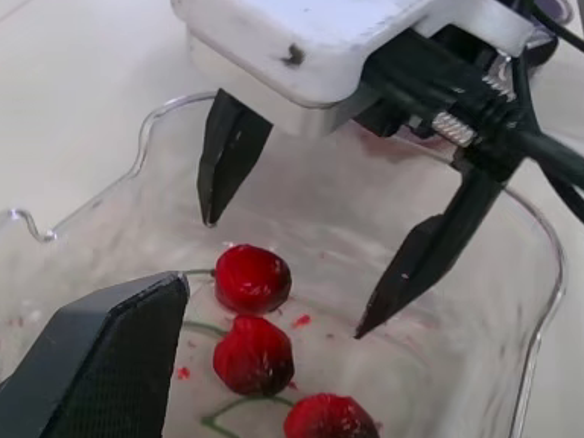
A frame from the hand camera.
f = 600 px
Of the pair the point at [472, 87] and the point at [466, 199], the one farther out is the point at [466, 199].
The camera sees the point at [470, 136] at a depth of 131mm.
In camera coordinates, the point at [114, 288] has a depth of 90mm.
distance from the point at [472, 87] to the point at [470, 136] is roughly 11mm
